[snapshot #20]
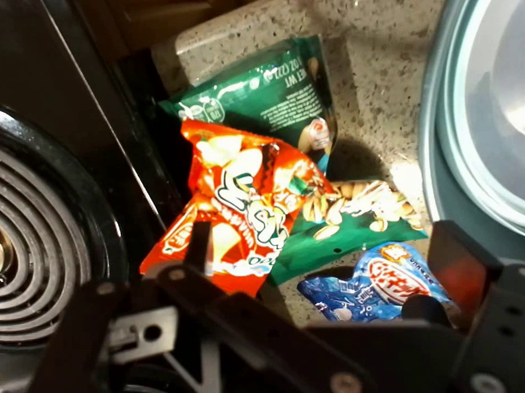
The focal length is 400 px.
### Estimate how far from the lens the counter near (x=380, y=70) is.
The depth is 11.0 in.

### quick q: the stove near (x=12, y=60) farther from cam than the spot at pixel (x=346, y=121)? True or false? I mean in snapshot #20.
False.

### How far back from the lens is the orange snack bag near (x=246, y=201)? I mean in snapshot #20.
It's 9.4 in away.

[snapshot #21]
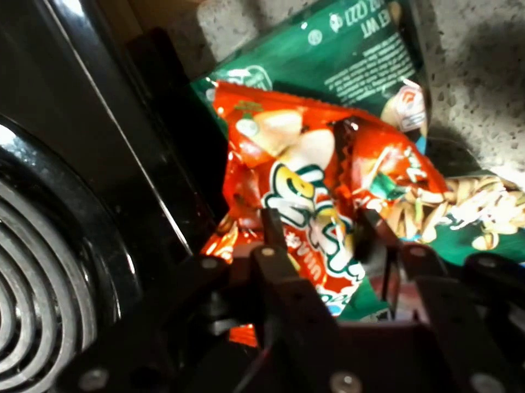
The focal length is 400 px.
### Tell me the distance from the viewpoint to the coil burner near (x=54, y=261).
Its depth is about 8.0 in.

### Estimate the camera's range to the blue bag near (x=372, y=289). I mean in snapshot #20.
13.1 in or so.

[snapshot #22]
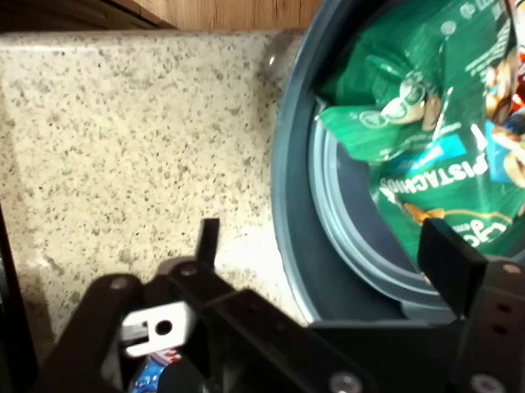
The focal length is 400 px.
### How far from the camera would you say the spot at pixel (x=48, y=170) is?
About 11.5 in.

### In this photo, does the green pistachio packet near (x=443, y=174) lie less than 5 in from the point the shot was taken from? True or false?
False.

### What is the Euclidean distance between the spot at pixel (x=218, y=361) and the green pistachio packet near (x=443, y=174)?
approx 5.4 in

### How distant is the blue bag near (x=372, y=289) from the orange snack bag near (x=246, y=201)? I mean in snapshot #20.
That's roughly 6.1 in.

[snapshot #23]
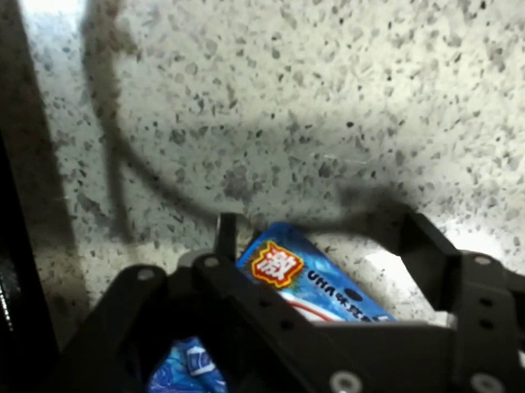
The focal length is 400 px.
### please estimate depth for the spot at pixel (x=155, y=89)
The depth is 6.0 in.

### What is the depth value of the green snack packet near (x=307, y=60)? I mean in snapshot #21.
Roughly 6.4 in from the viewpoint.

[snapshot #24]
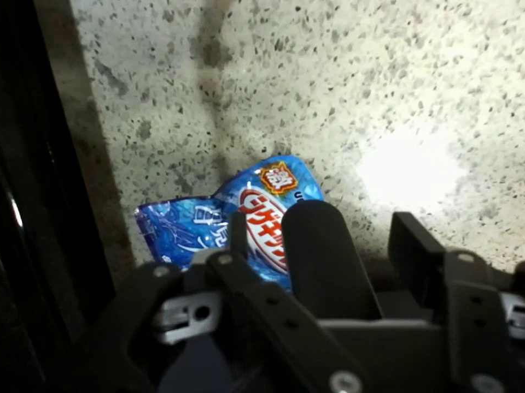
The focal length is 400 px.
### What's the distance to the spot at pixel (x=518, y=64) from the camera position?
8.9 in.

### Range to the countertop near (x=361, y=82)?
8.9 in or so.

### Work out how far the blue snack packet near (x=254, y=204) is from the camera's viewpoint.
9.2 in, roughly.

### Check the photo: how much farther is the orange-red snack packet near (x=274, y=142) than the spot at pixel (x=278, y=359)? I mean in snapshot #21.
I'd say 2.4 in.

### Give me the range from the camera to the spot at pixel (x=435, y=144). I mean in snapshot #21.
The camera is 9.0 in from the spot at pixel (x=435, y=144).

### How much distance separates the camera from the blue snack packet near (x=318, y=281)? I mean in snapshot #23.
Close to 6.2 in.

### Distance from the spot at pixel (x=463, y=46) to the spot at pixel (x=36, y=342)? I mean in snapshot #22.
Looks like 14.7 in.

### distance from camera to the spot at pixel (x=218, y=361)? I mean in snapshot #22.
Somewhere near 3.9 in.

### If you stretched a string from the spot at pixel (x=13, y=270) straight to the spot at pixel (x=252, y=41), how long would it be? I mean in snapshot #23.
I get 5.1 in.

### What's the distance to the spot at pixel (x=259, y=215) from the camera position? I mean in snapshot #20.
9.6 in.

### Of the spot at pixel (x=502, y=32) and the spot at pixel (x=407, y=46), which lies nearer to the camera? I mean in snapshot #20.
That would be the spot at pixel (x=502, y=32).

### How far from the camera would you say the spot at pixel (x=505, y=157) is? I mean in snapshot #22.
About 7.1 in from the camera.

